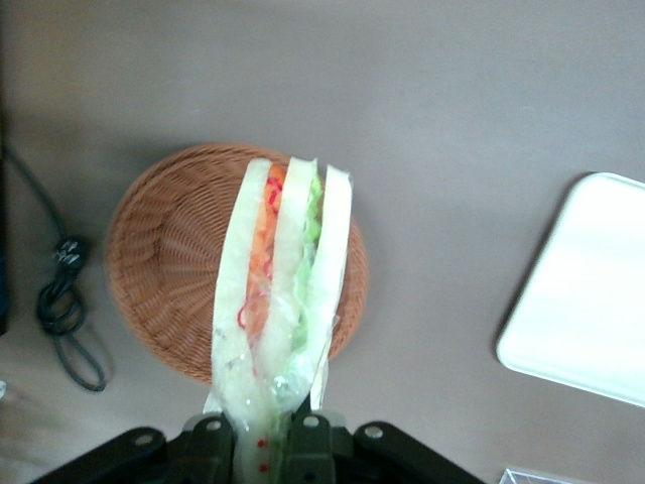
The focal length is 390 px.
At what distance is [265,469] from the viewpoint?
0.367 ft

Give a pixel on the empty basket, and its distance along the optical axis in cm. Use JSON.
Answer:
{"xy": [166, 292], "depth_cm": 49.2}

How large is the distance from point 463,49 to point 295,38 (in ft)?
0.586

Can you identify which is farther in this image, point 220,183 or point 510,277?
point 510,277

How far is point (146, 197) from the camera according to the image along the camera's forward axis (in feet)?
1.405

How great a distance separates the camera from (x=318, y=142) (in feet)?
1.462

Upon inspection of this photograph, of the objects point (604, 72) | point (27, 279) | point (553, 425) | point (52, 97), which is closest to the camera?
point (604, 72)

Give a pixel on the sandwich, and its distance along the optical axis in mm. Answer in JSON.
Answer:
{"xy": [282, 303], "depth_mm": 130}

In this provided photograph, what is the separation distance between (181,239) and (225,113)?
158mm

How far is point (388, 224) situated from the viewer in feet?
1.544

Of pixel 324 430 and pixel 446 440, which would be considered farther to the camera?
pixel 446 440

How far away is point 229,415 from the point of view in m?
0.123

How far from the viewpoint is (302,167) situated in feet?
0.499

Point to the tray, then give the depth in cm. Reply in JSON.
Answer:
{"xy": [585, 292], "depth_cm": 48.3}

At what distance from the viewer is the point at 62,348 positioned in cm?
53.6

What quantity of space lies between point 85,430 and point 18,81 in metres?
0.480

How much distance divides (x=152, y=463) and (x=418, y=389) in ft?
1.601

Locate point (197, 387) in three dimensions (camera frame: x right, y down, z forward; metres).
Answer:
(-0.181, 0.198, 0.549)

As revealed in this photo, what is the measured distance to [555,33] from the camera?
40.6cm

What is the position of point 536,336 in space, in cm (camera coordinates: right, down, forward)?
(27.4, 11.6, 50.3)
